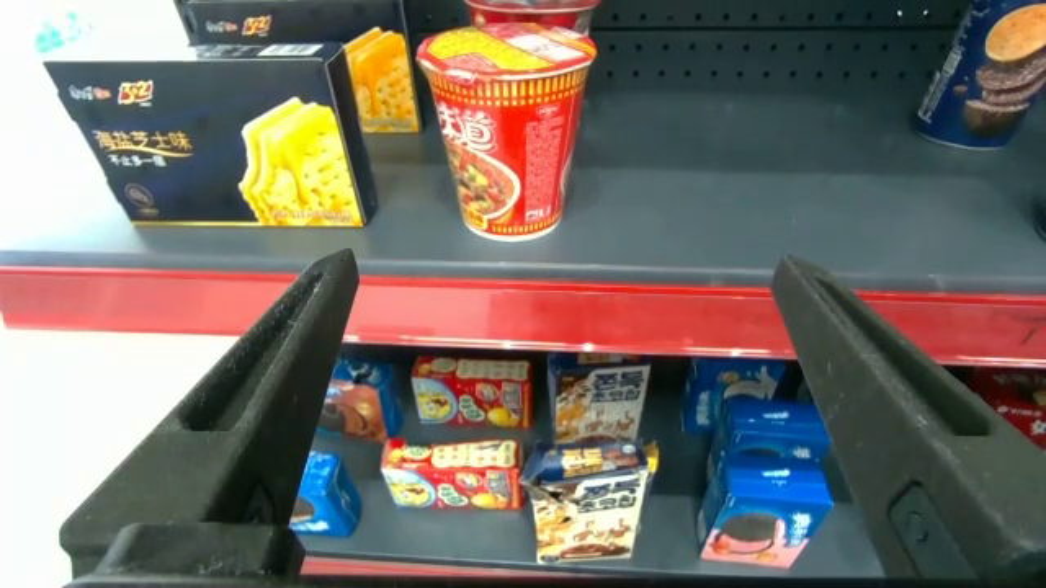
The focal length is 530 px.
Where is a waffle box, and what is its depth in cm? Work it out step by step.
Pixel: (219, 124)
Edge pixels: (84, 135), (360, 135)
Size in the image = 360 - 84 = 276 px
Real size: about 15.9 cm
Distance from the camera = focal length * real size / size in the image = 530 * 15.9 / 276 = 30.5 cm
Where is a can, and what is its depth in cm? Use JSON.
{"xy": [507, 71], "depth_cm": 25.3}
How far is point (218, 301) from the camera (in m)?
0.32
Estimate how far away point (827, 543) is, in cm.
57.1
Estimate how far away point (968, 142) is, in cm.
40.4
